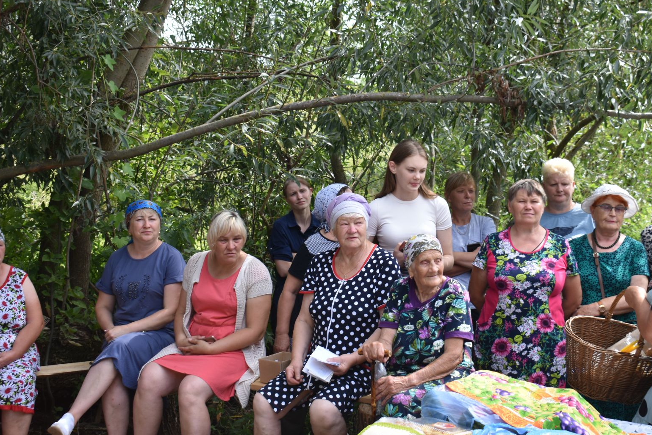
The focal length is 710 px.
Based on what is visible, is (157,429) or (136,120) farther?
(136,120)

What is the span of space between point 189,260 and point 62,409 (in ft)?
4.96

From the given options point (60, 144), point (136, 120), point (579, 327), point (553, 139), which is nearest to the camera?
point (579, 327)

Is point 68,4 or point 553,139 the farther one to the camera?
point 553,139

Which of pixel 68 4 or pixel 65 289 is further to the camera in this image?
pixel 65 289

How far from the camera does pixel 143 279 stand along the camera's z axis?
443 cm

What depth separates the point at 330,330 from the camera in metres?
3.79

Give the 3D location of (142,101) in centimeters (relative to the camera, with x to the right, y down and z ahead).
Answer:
(-129, -81, 505)

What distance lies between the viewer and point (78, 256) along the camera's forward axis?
5262 mm

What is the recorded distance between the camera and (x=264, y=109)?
419cm

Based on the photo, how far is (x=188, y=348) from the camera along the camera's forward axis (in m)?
4.10

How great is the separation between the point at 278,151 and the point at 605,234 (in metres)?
2.30

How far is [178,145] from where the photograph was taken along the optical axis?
16.0 ft

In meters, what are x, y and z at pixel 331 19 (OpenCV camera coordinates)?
(0.05, -1.61, 5.77)

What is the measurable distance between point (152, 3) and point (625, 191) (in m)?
3.36

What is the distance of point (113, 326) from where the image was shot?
175 inches

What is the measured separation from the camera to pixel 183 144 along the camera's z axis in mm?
4904

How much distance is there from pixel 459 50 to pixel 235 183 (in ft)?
6.57

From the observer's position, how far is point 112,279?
4481mm

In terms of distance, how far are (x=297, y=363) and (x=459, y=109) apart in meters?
2.08

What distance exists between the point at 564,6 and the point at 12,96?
4379 mm

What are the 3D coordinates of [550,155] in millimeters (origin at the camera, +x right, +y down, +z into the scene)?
(2230, -616, 6973)

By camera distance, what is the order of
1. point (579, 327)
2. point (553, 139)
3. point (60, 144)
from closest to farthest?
point (579, 327) < point (60, 144) < point (553, 139)
